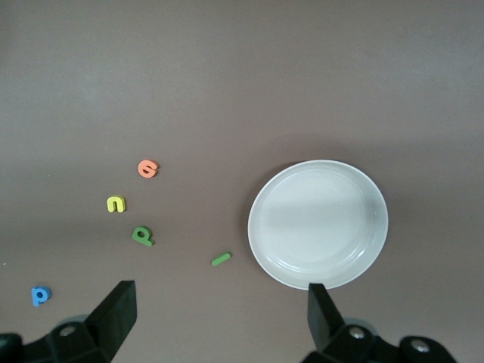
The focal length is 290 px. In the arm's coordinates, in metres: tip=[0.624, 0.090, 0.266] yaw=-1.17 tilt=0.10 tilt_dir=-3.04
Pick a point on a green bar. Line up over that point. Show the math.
Green bar: at (221, 259)
Going straight down, the gripper lands at: (239, 184)
Error right in the picture ≈ -0.031 m
Error up in the picture ≈ -0.116 m
Picture right, in the arm's axes = (cos(yaw), sin(yaw)) = (cos(-1.17), sin(-1.17)) = (0.390, -0.921)
Picture up, in the arm's axes = (-sin(yaw), cos(yaw)) = (0.921, 0.390)
Move = error right · picture right + error up · picture up = -0.031 · (0.390, -0.921) + (-0.116) · (0.921, 0.390) = (-0.119, -0.017) m
New position = tip + move = (0.624, 0.090) + (-0.119, -0.017) = (0.505, 0.073) m
Distance to move = √((-0.119)² + (-0.017)²) = 0.120 m
Lined up before the move (within 0.02 m)? 0.120 ≥ 0.02, so no
